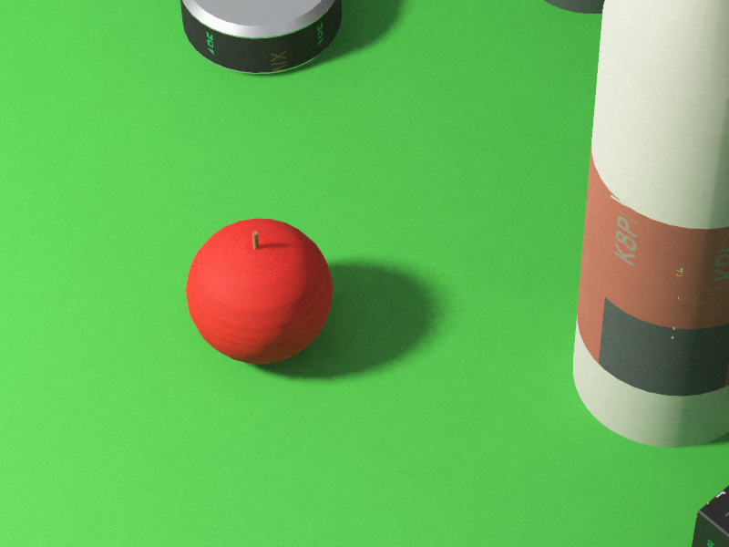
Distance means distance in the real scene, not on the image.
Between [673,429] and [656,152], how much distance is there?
0.182m

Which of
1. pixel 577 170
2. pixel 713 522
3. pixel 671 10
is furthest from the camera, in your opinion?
pixel 577 170

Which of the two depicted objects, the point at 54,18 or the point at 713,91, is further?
the point at 54,18

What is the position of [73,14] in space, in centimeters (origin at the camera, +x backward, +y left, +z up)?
(-129.1, 15.7, 14.0)

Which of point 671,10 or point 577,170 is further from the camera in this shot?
point 577,170

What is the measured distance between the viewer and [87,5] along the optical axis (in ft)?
4.247

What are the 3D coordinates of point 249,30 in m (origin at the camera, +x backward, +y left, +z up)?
(-1.233, 0.059, 0.125)

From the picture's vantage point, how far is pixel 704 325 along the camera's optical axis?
3.394 ft

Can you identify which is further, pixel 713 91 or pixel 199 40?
pixel 199 40

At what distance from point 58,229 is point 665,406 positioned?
32.0 centimetres

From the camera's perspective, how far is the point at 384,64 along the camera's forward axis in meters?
1.263

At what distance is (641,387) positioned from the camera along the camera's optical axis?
107.5 cm

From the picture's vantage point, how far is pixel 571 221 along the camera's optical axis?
1.192 meters

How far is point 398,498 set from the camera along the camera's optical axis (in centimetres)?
108.9

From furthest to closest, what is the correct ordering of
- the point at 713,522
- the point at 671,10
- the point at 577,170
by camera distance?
the point at 577,170, the point at 713,522, the point at 671,10

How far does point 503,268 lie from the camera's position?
3.849ft

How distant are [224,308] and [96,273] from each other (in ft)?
0.345

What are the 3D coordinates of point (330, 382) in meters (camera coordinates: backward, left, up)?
(-1.131, 0.016, -0.051)

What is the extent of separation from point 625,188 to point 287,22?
304mm

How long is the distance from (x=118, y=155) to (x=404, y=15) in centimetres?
17.8

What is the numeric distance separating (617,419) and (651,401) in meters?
0.028

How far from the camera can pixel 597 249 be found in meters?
1.035

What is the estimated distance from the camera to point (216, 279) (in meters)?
1.098
